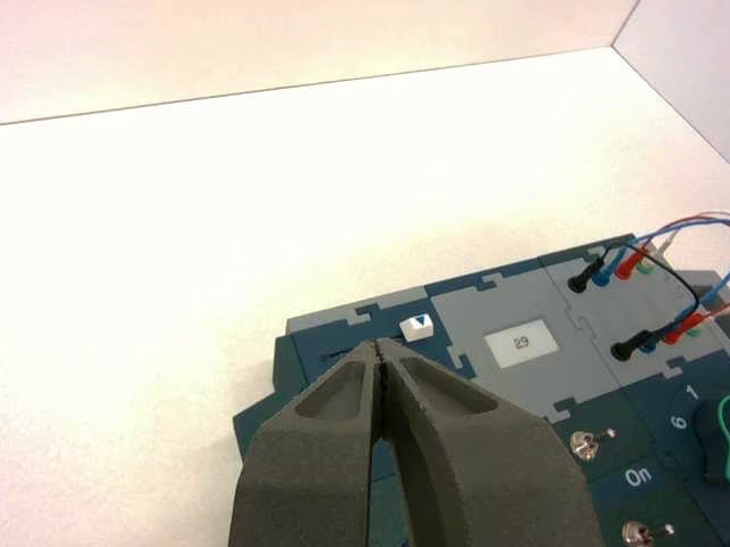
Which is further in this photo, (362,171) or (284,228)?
(362,171)

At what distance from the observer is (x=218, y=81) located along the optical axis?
52.8 cm

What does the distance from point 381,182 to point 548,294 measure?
0.220m

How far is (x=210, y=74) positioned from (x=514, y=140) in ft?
1.159

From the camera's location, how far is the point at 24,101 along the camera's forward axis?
1.511 feet

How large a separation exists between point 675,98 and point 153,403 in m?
0.742

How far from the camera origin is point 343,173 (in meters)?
0.515

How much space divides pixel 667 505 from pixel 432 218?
12.00 inches

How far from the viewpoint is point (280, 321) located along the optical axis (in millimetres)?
410

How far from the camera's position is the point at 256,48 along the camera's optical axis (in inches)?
20.30

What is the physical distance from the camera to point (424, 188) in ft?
1.722

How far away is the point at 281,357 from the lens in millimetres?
305

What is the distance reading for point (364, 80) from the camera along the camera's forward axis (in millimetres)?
606

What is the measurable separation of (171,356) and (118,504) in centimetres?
10.8

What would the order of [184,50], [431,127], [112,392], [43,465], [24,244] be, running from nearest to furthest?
1. [43,465]
2. [112,392]
3. [24,244]
4. [184,50]
5. [431,127]

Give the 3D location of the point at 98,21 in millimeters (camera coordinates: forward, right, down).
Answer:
(431, -238, -227)

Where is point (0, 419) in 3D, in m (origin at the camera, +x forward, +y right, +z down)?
(0.330, -0.254, 0.102)

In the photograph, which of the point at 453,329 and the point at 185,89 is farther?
the point at 185,89

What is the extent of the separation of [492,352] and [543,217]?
0.253m

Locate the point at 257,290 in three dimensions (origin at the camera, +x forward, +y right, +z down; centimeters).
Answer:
(42.2, -9.3, 1.4)

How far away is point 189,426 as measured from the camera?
352mm

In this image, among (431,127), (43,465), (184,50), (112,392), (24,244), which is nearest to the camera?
(43,465)

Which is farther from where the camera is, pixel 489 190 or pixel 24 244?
pixel 489 190
